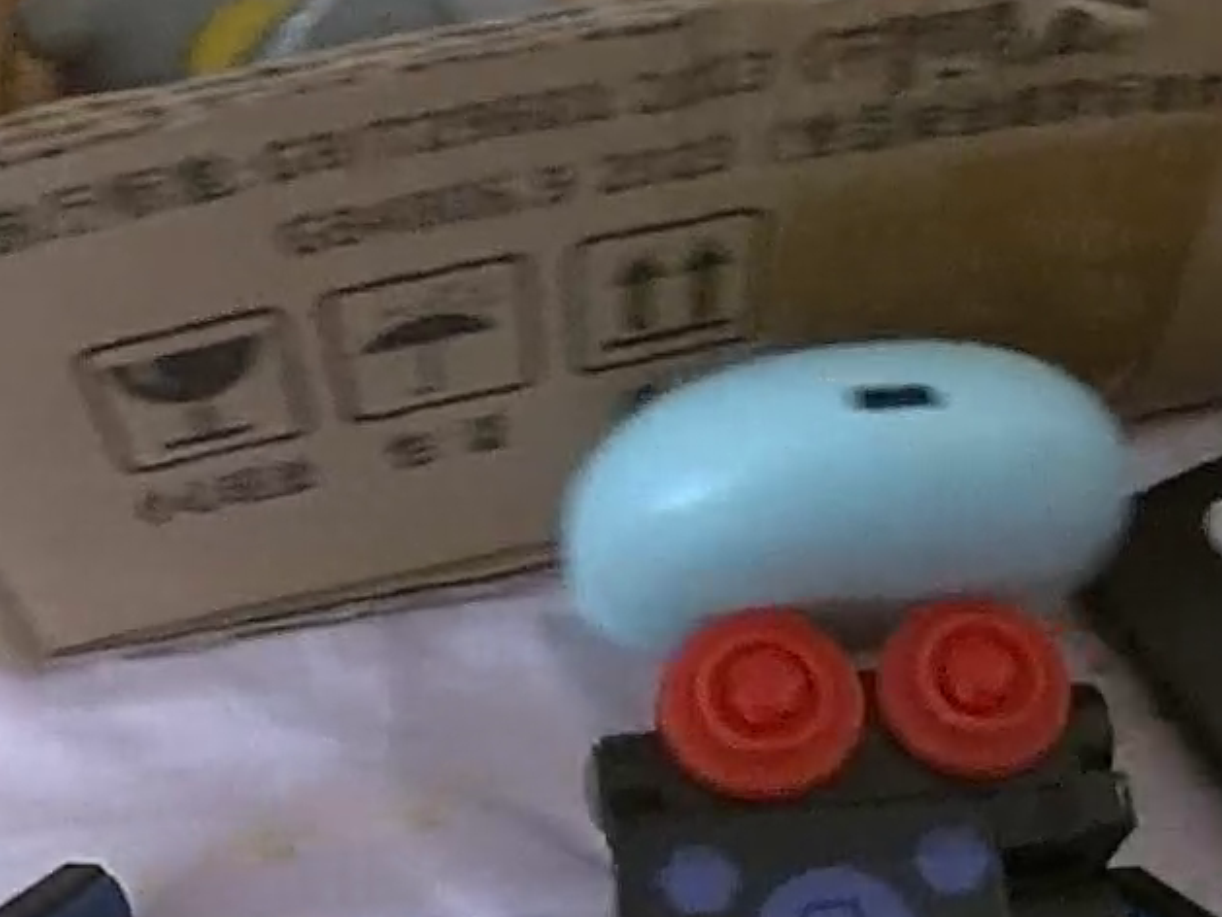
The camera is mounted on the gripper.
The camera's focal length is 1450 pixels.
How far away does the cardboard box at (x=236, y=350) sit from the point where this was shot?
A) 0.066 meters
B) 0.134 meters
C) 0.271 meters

B)

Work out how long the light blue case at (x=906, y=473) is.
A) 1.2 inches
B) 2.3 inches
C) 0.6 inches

B)

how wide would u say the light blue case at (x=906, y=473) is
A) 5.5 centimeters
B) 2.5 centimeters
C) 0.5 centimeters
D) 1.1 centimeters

B)

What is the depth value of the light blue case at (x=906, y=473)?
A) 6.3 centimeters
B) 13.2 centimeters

B)

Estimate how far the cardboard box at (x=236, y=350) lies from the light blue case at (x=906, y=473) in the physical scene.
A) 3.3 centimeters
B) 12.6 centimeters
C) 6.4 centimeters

C)

